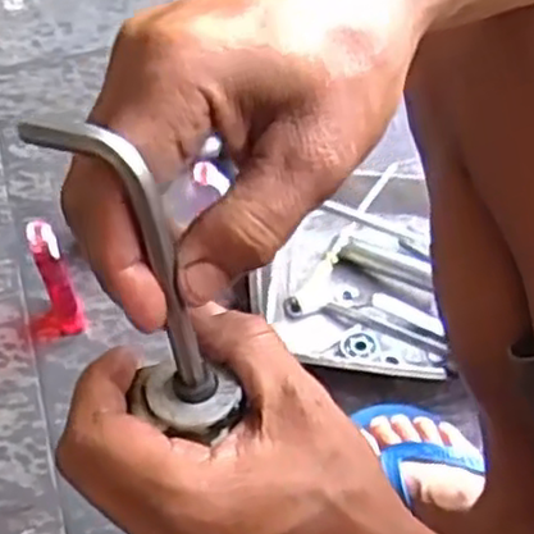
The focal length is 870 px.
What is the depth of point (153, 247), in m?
0.263
